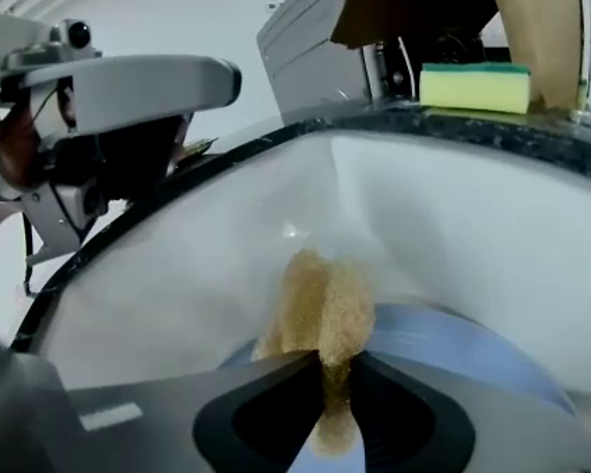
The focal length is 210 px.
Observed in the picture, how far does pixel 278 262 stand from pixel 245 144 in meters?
0.110

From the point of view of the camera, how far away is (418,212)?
136 mm

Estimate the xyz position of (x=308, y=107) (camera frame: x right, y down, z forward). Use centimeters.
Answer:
(2.7, -40.6, 61.0)

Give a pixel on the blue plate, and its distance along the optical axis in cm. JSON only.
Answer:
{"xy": [463, 351], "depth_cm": 10.6}

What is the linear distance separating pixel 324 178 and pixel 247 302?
5.55 inches

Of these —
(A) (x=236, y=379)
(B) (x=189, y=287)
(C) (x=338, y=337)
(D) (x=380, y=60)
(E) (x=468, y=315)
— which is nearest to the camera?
(A) (x=236, y=379)

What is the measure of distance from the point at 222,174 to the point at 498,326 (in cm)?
25.2

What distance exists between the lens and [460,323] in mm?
115

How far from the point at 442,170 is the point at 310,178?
12.6cm

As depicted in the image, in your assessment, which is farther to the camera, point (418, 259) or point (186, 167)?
point (186, 167)

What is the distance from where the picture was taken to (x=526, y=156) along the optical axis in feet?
0.180

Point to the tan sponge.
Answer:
(316, 305)

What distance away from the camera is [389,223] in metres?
0.170

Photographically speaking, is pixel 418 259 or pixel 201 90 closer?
pixel 201 90

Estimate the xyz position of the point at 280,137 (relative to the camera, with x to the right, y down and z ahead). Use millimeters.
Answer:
(-17, -93, 193)

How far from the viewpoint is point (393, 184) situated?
0.149 metres

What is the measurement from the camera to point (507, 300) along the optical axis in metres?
0.086

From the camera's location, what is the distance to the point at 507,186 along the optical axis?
71 millimetres

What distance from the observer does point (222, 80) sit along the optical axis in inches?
3.39
